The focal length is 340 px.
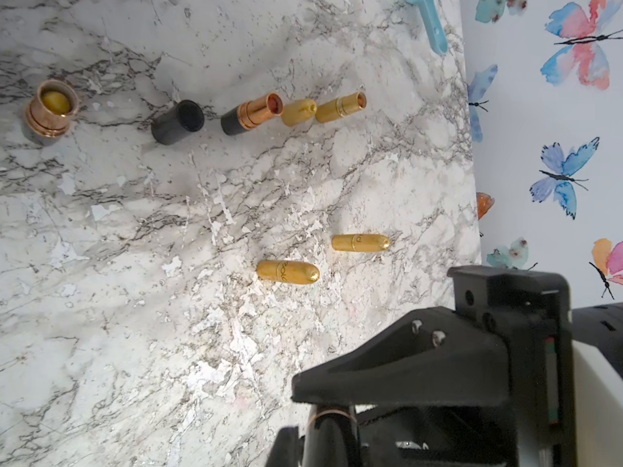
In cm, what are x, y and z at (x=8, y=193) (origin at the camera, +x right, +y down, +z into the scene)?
(-17.6, -2.1, 20.7)

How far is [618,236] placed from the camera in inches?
23.80

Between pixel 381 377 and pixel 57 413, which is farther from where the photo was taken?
pixel 57 413

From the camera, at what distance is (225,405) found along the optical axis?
29.9 cm

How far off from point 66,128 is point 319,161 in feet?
0.76

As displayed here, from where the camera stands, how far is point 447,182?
59.6cm

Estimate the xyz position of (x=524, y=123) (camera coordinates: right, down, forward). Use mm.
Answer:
(429, -207, 673)

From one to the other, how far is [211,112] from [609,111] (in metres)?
0.68

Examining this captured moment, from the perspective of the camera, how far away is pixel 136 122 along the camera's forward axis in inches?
10.01

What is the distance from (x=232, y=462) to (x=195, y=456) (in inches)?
1.59

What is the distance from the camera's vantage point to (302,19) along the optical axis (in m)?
0.36

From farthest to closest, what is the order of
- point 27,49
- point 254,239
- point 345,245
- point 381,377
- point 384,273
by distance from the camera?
point 384,273
point 345,245
point 254,239
point 27,49
point 381,377

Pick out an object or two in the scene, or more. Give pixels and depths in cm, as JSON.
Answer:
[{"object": "loose black cap", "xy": [178, 122], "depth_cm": 23.4}]

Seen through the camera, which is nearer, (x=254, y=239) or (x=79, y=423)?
(x=79, y=423)

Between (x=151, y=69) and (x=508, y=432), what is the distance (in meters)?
0.30

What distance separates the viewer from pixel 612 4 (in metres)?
0.55

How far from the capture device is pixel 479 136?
0.74 meters

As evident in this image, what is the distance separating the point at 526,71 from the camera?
0.65m
